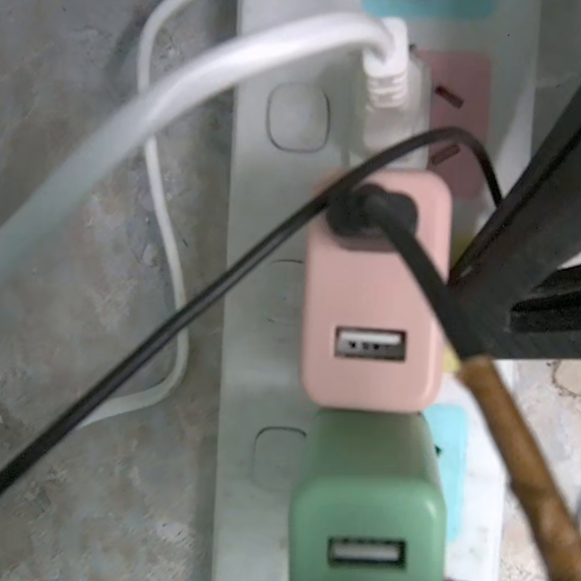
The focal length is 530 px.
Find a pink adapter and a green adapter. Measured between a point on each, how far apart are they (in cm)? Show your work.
Pink adapter: pixel (375, 343), depth ≈ 9.4 cm
Green adapter: pixel (369, 507), depth ≈ 7.5 cm
Difference across the image ≈ 2.0 cm
Depth difference = 9.4 - 7.5 = 1.9 cm
Straight-line distance = √(difference across the image² + depth difference²) = √(2.0² + 1.9²) = 2.8 cm
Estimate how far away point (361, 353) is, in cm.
9.4
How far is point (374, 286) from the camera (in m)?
0.093
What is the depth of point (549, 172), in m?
0.104
